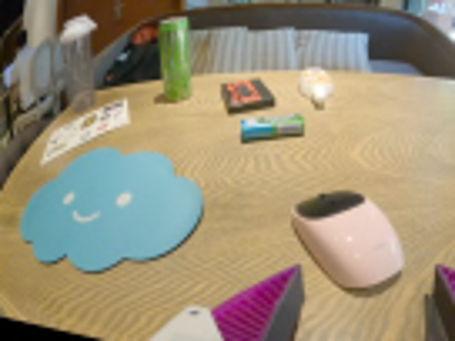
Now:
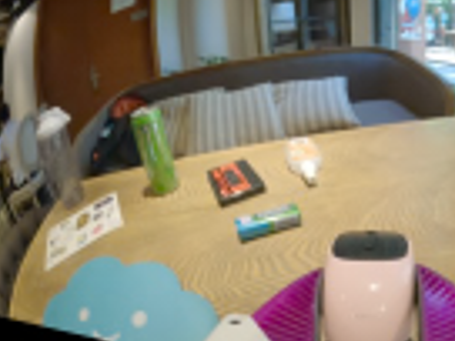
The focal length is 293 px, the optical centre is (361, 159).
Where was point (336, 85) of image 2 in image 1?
[357, 40]
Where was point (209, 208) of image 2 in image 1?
[216, 114]
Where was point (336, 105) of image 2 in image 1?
[354, 57]
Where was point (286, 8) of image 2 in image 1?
out of view
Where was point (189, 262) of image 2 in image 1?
[187, 154]
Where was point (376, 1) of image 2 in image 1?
out of view
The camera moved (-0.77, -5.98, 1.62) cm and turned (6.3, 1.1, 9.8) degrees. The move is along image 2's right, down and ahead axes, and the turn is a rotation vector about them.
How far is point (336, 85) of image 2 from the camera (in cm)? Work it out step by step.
In image 1: (357, 40)
Lens distortion: too large to triangulate
Depth by eye ≈ 138.4 cm
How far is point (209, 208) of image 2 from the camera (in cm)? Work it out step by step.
In image 1: (216, 114)
Lens distortion: too large to triangulate
Depth by eye ≈ 39.4 cm
